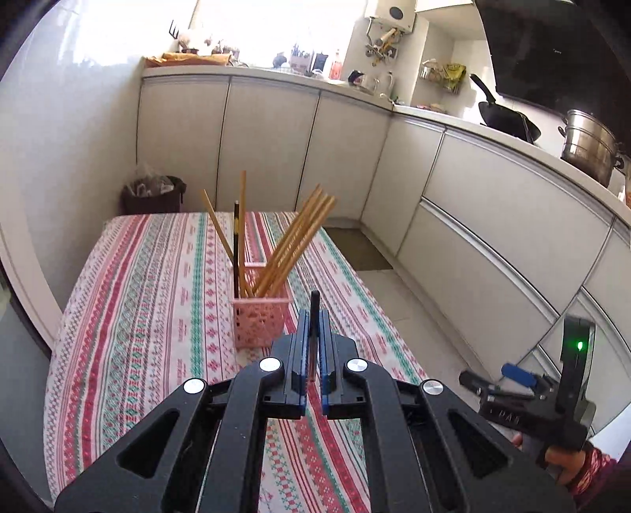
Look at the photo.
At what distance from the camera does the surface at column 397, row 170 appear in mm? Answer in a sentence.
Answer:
The camera is 1054 millimeters from the surface at column 397, row 170.
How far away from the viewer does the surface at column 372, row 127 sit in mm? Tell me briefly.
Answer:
About 1055 millimeters.
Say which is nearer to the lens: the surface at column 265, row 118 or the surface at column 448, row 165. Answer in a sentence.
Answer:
The nearer one is the surface at column 448, row 165.
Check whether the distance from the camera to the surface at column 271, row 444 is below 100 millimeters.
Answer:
No
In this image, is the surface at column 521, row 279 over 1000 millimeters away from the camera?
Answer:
No
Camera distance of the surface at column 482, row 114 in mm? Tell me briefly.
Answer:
Roughly 737 millimeters.
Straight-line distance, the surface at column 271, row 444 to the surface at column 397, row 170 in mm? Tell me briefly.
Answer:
Just about 1136 millimeters.
